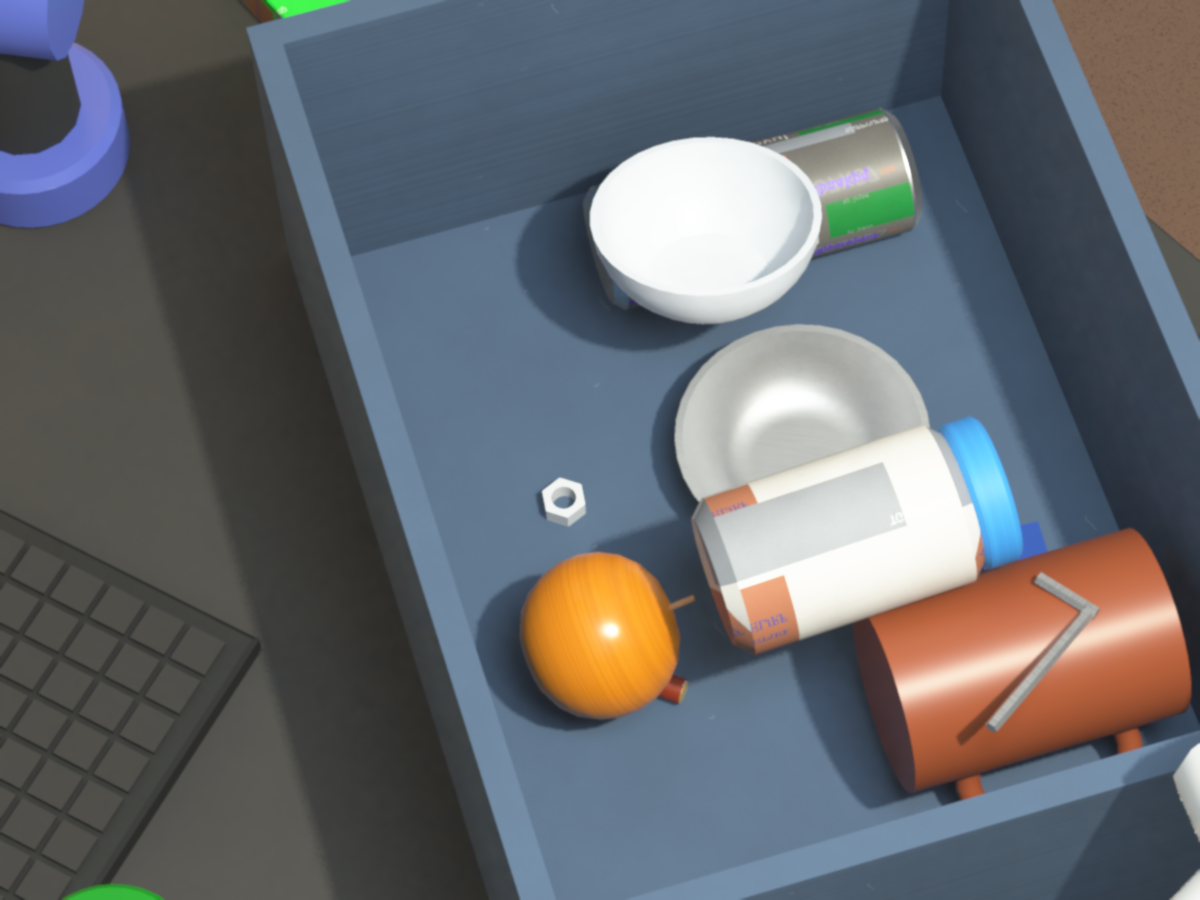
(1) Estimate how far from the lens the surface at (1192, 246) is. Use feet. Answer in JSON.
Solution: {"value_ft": 8.8}
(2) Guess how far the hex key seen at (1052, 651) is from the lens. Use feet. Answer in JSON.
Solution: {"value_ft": 4.8}
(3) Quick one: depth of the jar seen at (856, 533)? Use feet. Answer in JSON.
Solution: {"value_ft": 4.8}
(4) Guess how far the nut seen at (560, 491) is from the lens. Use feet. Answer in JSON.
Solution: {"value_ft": 5.3}
